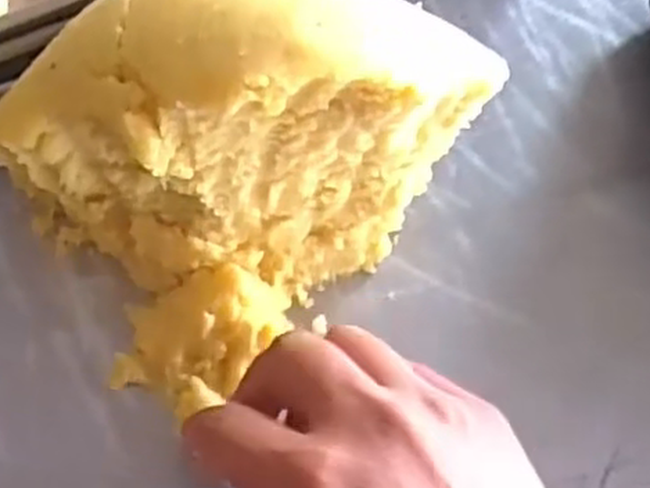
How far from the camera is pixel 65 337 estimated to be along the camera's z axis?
0.350m

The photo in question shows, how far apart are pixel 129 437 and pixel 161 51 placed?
151mm

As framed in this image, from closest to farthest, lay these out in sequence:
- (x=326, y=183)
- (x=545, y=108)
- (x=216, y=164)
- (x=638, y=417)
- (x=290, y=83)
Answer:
(x=290, y=83) → (x=216, y=164) → (x=326, y=183) → (x=638, y=417) → (x=545, y=108)

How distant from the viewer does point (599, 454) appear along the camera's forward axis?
0.355 m

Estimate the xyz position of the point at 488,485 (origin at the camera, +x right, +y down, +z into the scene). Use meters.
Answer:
(0.048, 0.071, 0.271)

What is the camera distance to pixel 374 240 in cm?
37.1

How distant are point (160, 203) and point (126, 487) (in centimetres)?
10.8

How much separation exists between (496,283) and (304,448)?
0.497 feet

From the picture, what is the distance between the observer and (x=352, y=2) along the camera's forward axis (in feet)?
0.952

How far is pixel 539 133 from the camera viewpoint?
41.5 centimetres

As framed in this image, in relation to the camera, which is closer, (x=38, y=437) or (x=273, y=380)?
(x=273, y=380)

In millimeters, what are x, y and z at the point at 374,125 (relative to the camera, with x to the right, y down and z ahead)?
(15, -37, 283)

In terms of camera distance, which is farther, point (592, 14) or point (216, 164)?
point (592, 14)

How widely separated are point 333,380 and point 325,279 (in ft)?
0.315

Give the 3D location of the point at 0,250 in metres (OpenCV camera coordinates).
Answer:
(-0.134, 0.002, 0.360)

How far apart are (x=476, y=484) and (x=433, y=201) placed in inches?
6.03

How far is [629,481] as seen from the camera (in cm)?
35.3

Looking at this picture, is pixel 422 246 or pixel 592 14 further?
pixel 592 14

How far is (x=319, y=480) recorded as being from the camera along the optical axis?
0.251 metres

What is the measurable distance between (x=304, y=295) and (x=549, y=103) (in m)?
0.151

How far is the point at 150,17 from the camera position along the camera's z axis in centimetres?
27.9

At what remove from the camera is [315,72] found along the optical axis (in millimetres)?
259

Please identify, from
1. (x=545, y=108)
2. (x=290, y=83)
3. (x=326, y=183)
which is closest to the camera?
(x=290, y=83)
